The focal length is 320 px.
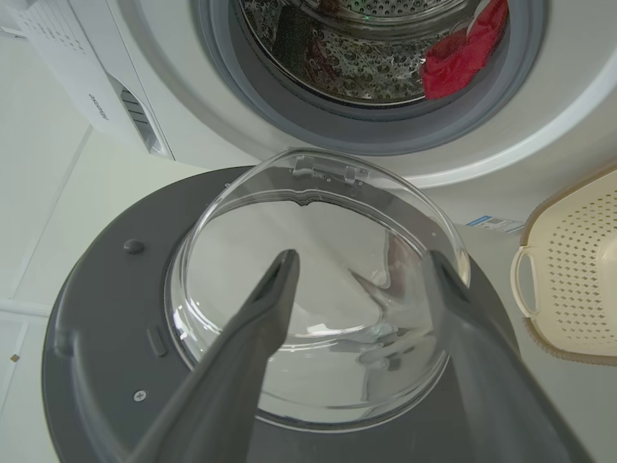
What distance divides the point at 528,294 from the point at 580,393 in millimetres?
188

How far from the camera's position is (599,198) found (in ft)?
1.237

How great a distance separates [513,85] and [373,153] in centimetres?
19.0

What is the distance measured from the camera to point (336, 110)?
455mm

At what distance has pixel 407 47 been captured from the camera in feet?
1.981

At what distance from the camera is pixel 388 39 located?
623 millimetres

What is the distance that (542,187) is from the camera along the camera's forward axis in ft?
1.406

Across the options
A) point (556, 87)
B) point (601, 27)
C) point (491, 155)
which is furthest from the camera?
point (491, 155)

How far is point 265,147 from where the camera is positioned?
1.567 ft

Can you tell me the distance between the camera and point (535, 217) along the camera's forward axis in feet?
1.414

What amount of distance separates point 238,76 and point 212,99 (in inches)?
2.24

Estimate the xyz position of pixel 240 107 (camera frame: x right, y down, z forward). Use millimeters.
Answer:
(-84, -154, 406)

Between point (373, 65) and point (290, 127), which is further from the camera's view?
point (373, 65)

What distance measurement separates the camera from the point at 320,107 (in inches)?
17.77

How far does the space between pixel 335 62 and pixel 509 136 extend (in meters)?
0.366

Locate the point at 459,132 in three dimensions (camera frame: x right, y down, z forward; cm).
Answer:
(18.9, -12.5, 37.8)

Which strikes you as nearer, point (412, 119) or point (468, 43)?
point (468, 43)

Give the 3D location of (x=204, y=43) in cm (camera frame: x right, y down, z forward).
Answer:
(-10.2, -18.6, 32.3)

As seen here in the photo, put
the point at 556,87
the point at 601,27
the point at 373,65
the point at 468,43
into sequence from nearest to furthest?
the point at 601,27 → the point at 556,87 → the point at 468,43 → the point at 373,65

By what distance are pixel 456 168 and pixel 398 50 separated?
1.040 feet

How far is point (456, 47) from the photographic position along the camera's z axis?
0.365 meters

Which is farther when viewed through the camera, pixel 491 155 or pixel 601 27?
pixel 491 155

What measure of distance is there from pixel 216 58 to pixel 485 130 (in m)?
0.320
